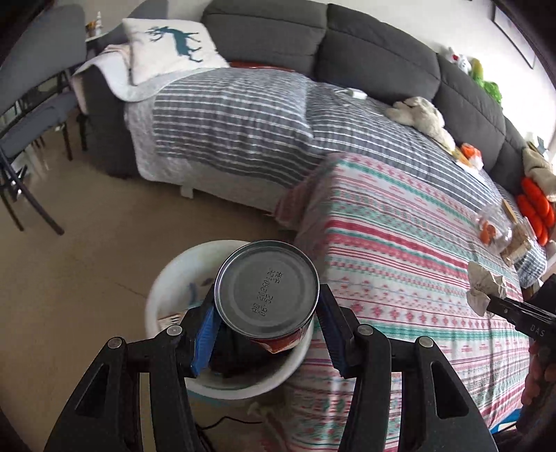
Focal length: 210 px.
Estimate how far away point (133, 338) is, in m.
0.392
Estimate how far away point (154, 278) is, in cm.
49.7
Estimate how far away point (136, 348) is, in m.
0.063
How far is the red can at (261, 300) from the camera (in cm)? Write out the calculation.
Actual span ≈ 4.9 cm
Edge pixels: (242, 335), (293, 246)
Apparent span = sqrt((293 - 242)^2 + (335 - 246)^2) = 103 px
Depth = focal length * actual span / apparent span = 210 * 4.9 / 103 = 10.0 cm
